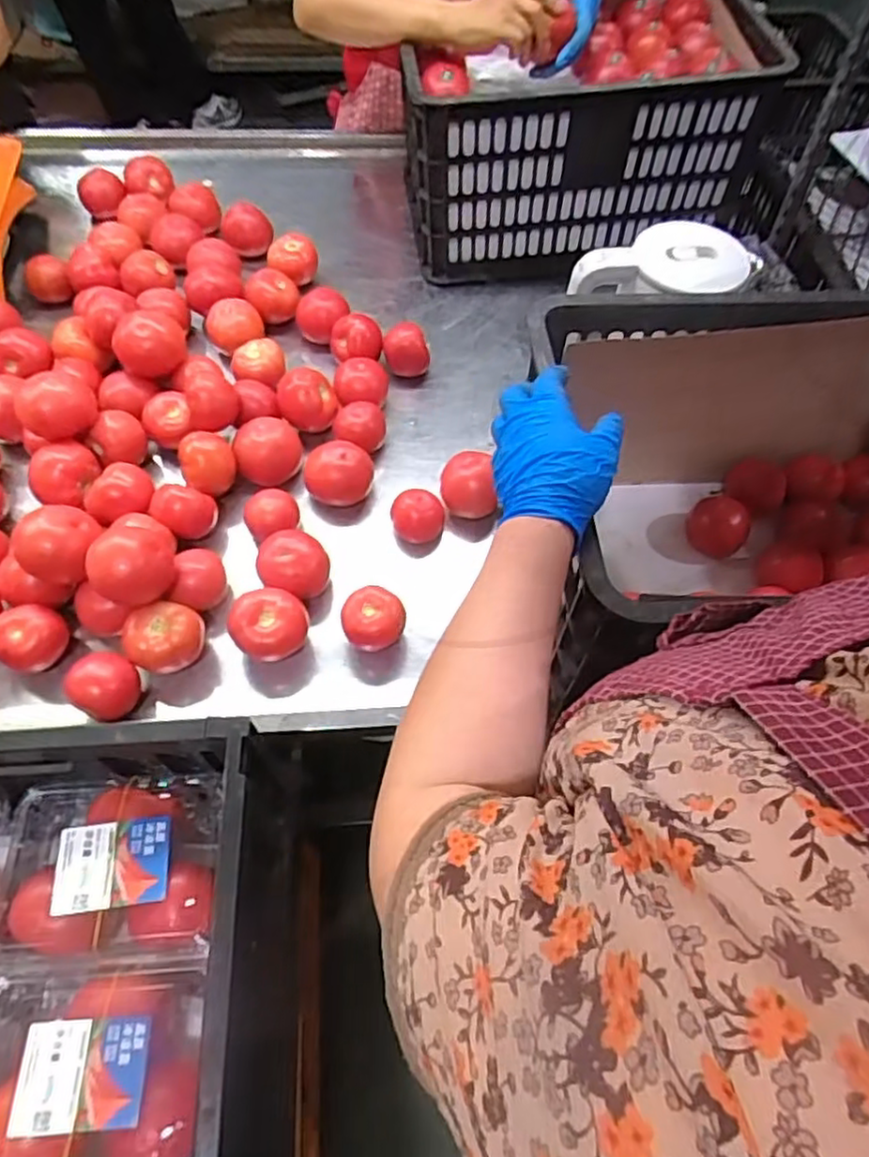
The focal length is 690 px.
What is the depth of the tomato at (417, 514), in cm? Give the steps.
Edge pixels: (417, 488), (417, 547)
True size: about 6.8 cm
Size in the image = 547 - 488 = 59 px
Depth = focal length * true size / size in the image = 690 * 6.8 / 59 = 79.5 cm
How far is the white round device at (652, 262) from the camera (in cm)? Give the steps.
Edge pixels: (574, 265), (763, 266)
True size: about 20.6 cm
Size in the image = sqrt((763 - 574)^2 + (266 - 265)^2) = 189 px
Depth = focal length * true size / size in the image = 690 * 20.6 / 189 = 75.2 cm
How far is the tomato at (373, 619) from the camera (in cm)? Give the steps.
Edge pixels: (373, 586), (373, 653)
True size: about 7.1 cm
Size in the image = 653 - 586 = 67 px
Depth = focal length * true size / size in the image = 690 * 7.1 / 67 = 73.1 cm
